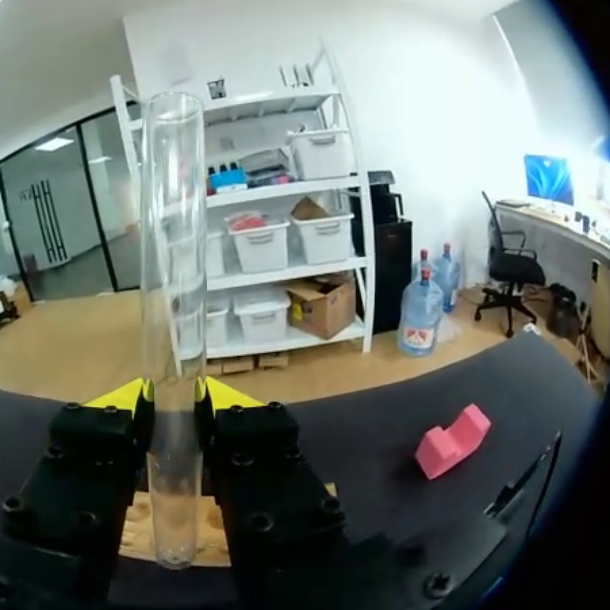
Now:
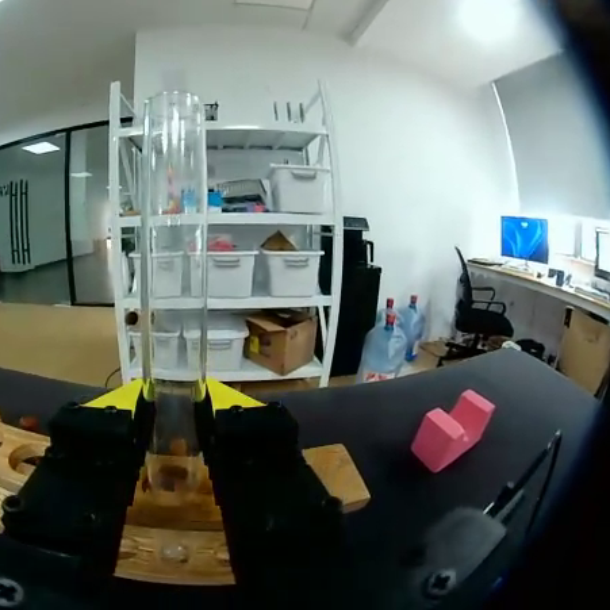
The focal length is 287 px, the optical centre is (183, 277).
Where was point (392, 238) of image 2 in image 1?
[419, 189]
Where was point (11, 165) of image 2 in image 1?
[28, 168]
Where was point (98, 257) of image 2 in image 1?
[131, 241]
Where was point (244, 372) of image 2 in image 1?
[290, 341]
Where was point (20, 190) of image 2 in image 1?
[43, 190]
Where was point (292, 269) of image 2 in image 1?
[324, 236]
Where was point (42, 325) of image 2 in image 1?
[89, 316]
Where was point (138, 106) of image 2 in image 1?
[142, 93]
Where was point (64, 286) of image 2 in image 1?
[104, 273]
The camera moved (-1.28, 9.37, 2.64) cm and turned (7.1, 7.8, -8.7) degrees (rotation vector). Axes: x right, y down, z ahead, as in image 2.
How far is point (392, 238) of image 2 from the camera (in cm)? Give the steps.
Same point in image 1: (419, 189)
Lens distortion: too large to triangulate
Estimated depth ≈ 164.3 cm
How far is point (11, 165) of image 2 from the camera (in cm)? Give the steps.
Same point in image 1: (28, 168)
Lens distortion: too large to triangulate
Estimated depth ≈ 310.6 cm
